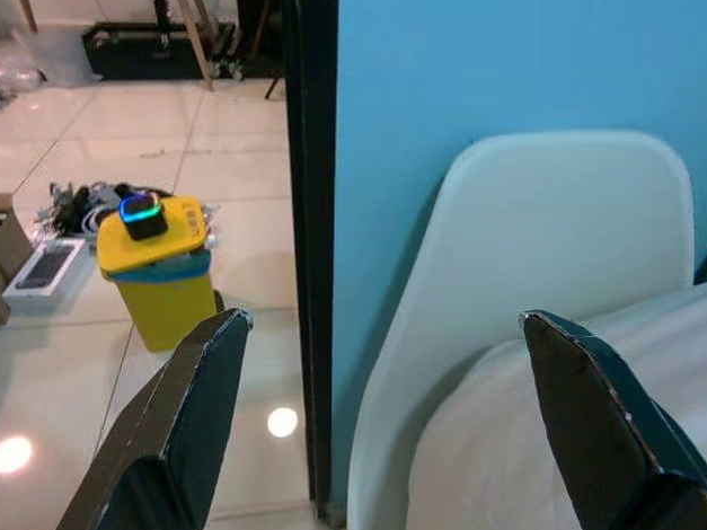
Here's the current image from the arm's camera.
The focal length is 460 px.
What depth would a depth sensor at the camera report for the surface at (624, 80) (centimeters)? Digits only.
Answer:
34.4
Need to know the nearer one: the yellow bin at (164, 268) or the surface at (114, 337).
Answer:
yellow bin at (164, 268)
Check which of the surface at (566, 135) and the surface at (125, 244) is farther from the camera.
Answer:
surface at (125, 244)
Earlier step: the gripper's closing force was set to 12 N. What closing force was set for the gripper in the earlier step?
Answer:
The gripper's closing force was set to 12 N.
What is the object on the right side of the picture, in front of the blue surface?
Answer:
A white chair
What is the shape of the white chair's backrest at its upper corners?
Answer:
The upper corners of the backrest are rounded.
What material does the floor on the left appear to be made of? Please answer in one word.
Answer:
Tile
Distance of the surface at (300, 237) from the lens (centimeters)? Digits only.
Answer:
43.7
